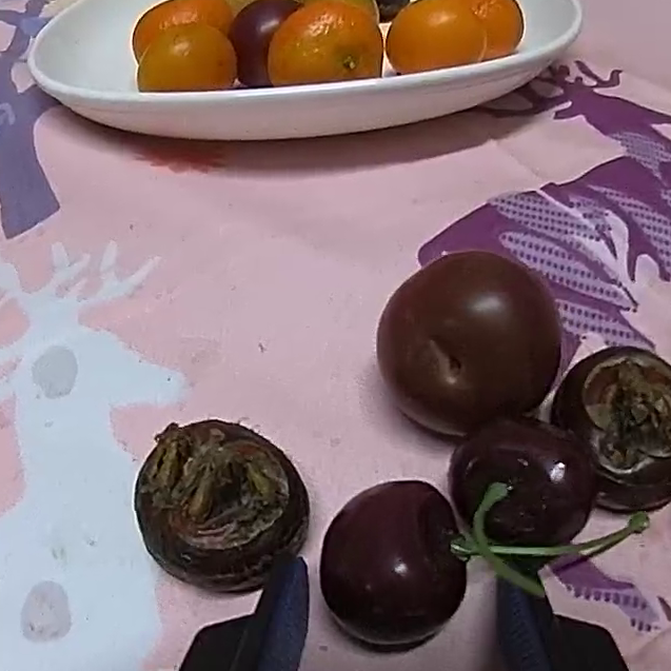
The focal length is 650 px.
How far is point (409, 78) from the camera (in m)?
0.181
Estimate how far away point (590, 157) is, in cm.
22.2
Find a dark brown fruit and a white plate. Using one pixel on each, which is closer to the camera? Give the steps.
Dark brown fruit: pixel (219, 500), depth: about 11.7 cm
White plate: pixel (79, 58), depth: about 24.2 cm
Depths: 11.7 < 24.2
Answer: dark brown fruit
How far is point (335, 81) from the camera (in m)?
0.194
